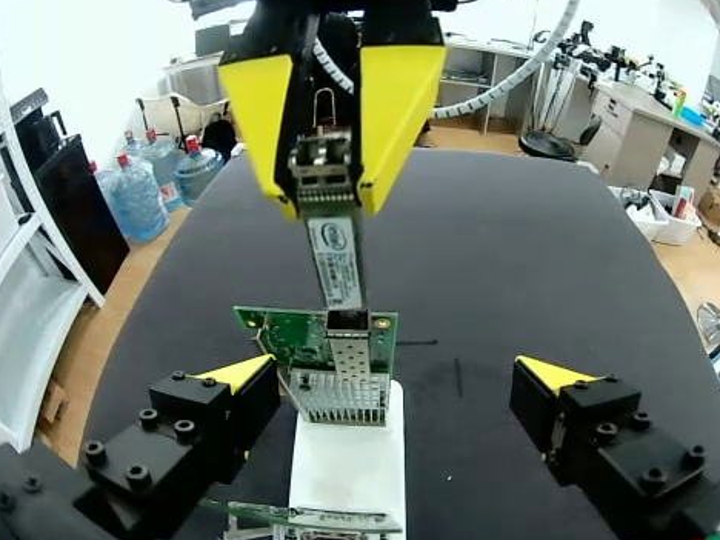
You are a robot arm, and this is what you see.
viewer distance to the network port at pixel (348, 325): 12 cm
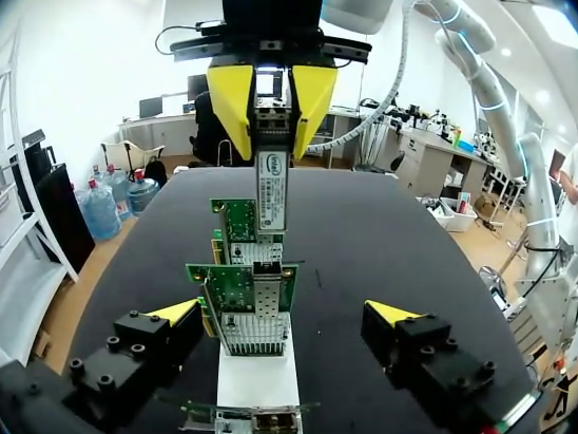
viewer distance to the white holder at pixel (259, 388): 17 cm
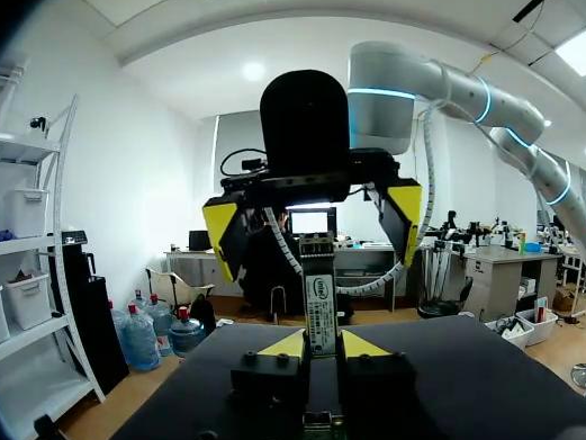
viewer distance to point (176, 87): 213 cm
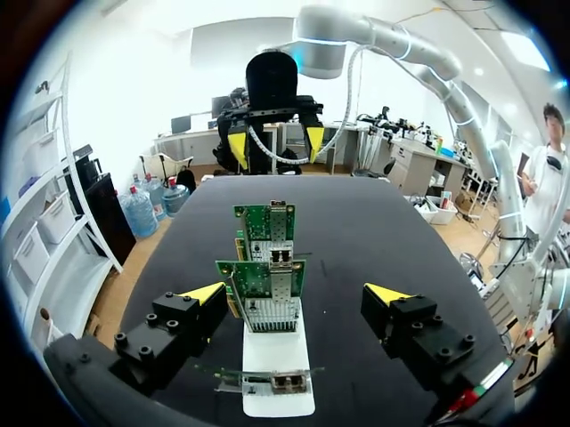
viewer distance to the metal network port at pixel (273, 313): 17 cm
